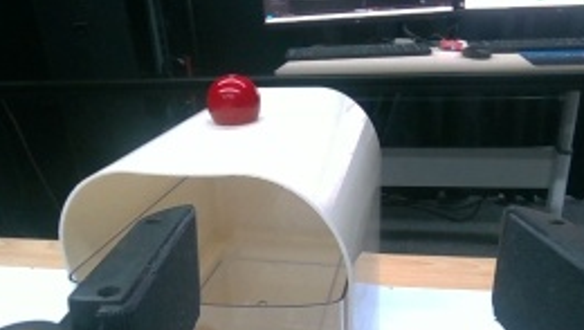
- What depth would a depth sensor at the camera report for the cabinet at pixel (268, 230), in meters? Return JSON.
- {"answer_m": 0.37}
- What depth would a depth sensor at the camera report for the point at (562, 315), in meters? Return JSON.
- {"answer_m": 0.07}
- What depth would a depth sensor at the camera report for the point at (23, 212), in meters? Return JSON.
- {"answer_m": 1.51}
- What depth would a depth sensor at the camera report for the point at (37, 180), in meters? Return JSON.
- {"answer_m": 1.56}
- What depth would a depth sensor at the camera report for the point at (196, 10), in meters? Return JSON.
- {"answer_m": 2.06}
- What depth would a depth sensor at the camera report for the point at (131, 75), in meters? Return JSON.
- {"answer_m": 1.57}
- Checking: how far is the point at (46, 144) from my camera right now, in meters? Return JSON.
- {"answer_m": 1.58}
- Give the 3D distance separating the cabinet at pixel (268, 230) and the point at (131, 75). In meters, please. Return JSON.
- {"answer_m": 1.34}
